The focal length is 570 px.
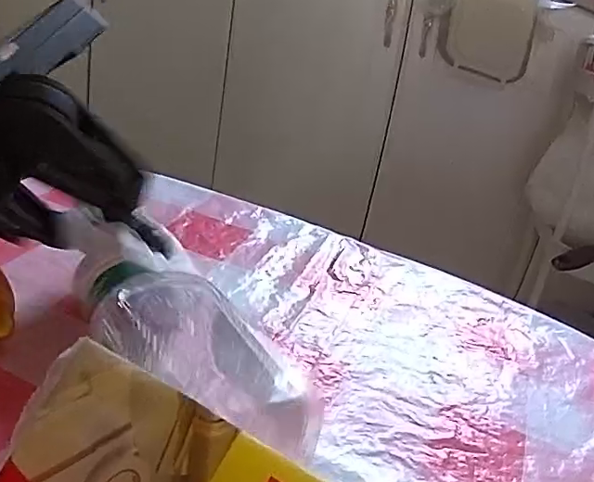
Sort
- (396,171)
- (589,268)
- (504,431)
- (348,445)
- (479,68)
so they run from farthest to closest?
(396,171)
(479,68)
(589,268)
(504,431)
(348,445)

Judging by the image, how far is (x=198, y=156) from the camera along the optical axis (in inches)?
51.98

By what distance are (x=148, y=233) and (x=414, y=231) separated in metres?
0.963

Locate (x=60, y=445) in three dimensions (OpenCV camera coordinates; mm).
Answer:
(-65, 56, 141)

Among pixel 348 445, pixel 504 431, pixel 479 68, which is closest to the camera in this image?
pixel 348 445

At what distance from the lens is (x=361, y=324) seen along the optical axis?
13.71 inches

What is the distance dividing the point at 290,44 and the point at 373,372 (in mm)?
980

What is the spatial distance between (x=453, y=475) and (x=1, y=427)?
21.0 cm

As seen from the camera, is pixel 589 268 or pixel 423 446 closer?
pixel 423 446

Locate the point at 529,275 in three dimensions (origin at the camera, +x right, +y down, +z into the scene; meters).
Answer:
(0.450, 0.046, 1.039)

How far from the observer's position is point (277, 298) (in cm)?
35.7

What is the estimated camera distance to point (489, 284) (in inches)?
46.02

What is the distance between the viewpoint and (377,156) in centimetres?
118.3

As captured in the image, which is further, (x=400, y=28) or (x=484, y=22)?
(x=400, y=28)

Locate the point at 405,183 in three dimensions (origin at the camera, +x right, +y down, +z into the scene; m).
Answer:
(0.226, -0.125, 1.176)

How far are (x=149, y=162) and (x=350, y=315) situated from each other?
110.4 cm

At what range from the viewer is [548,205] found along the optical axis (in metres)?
0.908

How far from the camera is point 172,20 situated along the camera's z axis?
3.976 feet

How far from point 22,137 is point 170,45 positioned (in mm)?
1125

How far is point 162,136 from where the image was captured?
1.324m

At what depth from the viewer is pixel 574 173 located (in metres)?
0.850

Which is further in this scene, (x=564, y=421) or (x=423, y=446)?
(x=564, y=421)

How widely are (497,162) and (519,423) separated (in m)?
0.872
